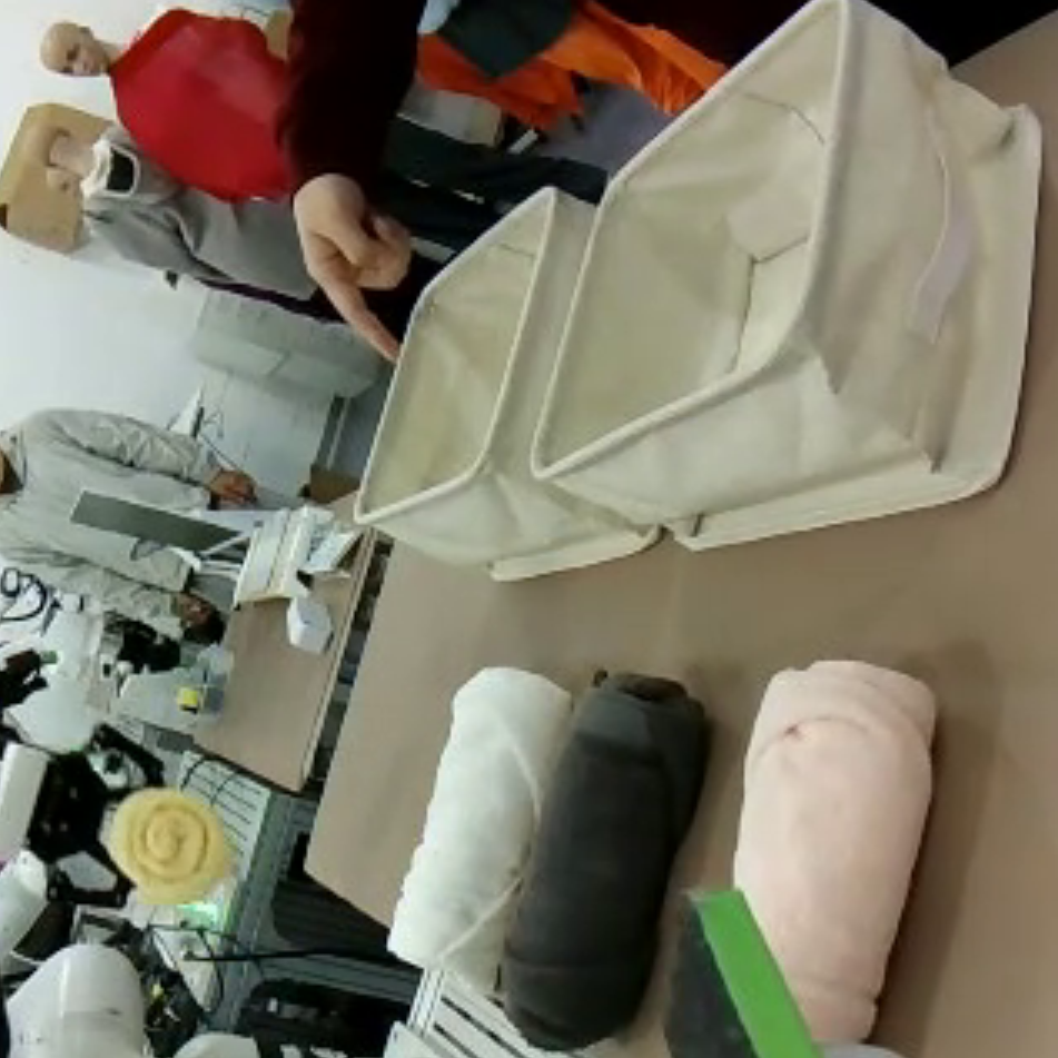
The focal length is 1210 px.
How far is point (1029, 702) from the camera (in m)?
0.447
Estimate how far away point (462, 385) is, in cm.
103.2
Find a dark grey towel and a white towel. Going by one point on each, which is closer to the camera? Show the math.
Dark grey towel: at (629, 775), depth ~ 62.9 cm
White towel: at (458, 892), depth ~ 77.1 cm
Comparison: 62.9 < 77.1
Closer: dark grey towel
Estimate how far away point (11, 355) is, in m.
4.543
